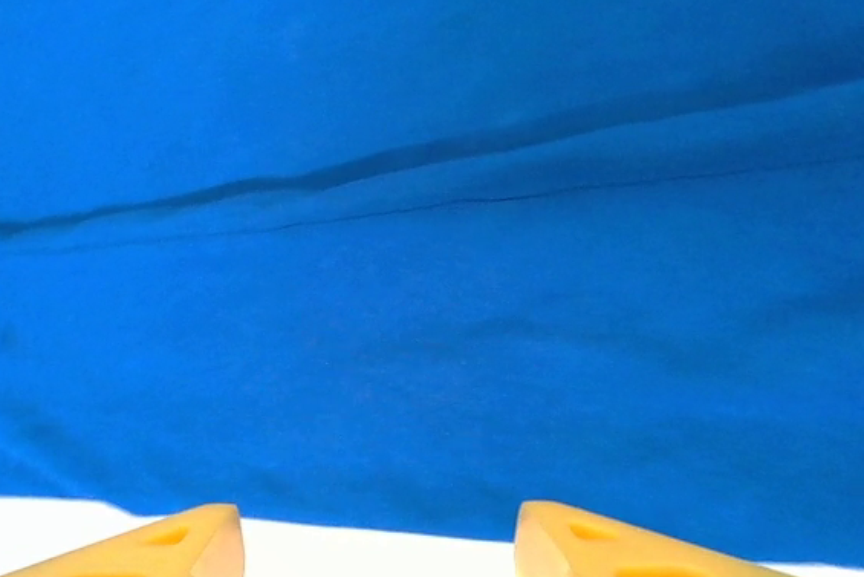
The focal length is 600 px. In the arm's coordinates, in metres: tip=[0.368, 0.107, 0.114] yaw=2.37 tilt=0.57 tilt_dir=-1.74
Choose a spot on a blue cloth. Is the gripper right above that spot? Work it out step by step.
Blue cloth: at (386, 233)
Where the gripper would land: (484, 422)
Offset right in the image ≈ -0.031 m
Offset up in the image ≈ 0.059 m
Image right, in the arm's axes = (cos(yaw), sin(yaw)) = (cos(2.37), sin(2.37)) = (-0.717, 0.697)
Image up, in the arm's axes = (-sin(yaw), cos(yaw)) = (-0.697, -0.717)
Move = offset right × image right + offset up × image up = -0.031 × (-0.717, 0.697) + 0.059 × (-0.697, -0.717) = (-0.019, -0.064) m
Target = tip + move = (0.368, 0.107) + (-0.019, -0.064) = (0.349, 0.043) m
Distance to move = √((-0.019)² + (-0.064)²) = 0.067 m
Lined up (within 0.02 m)? 0.067 ≥ 0.02, so no
